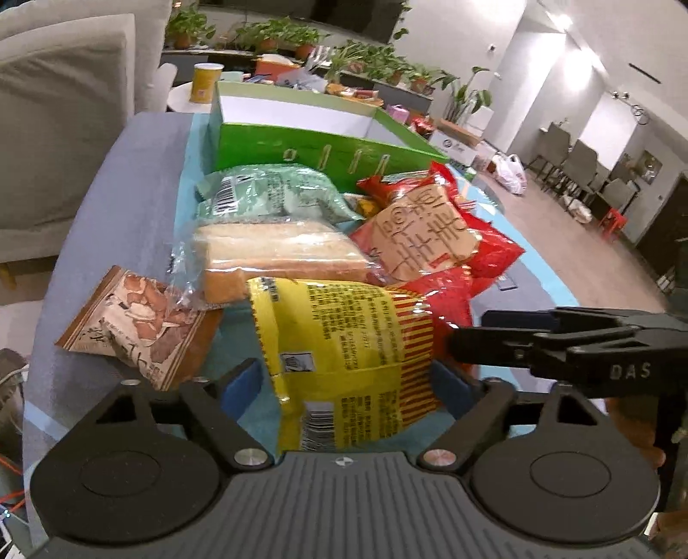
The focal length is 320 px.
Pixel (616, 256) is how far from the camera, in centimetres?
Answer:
around 297.7 centimetres
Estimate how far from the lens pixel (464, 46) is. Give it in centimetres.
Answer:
around 239.1 centimetres
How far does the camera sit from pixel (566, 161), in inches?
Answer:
around 122.3 inches
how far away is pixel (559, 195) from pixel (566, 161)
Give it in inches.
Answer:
around 25.6 inches
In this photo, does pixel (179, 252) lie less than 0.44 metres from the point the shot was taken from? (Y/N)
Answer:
Y
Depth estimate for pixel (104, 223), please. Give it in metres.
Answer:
around 0.216 metres
